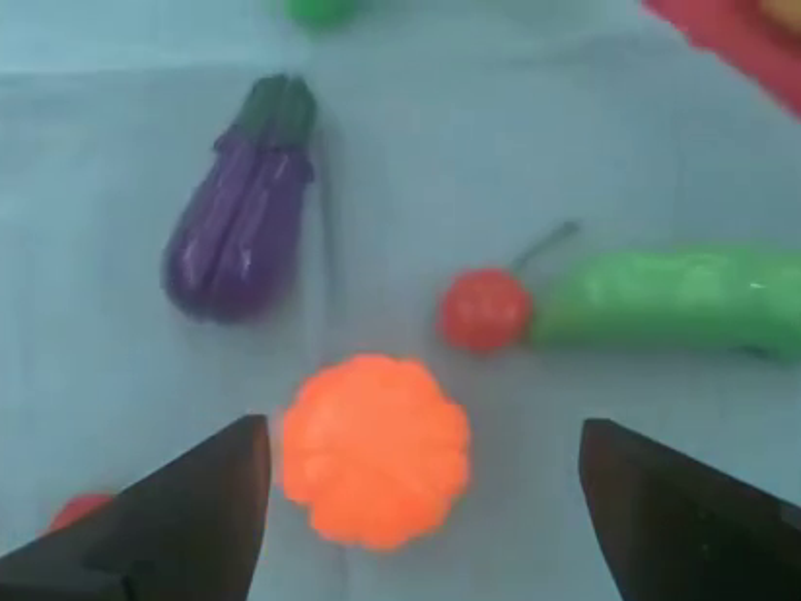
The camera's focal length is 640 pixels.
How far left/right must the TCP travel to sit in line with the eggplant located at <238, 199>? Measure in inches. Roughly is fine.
2 to the left
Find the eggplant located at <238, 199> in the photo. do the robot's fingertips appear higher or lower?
lower
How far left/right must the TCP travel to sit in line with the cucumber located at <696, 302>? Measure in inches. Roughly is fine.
3 to the right
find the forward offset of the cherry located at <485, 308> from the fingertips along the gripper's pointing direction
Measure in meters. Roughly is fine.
0.07
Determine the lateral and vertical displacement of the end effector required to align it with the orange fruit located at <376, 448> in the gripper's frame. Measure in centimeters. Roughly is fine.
1 to the left, 2 down
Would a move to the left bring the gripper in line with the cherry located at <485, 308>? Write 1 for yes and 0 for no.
0
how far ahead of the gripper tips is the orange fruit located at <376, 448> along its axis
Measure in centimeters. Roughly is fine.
4
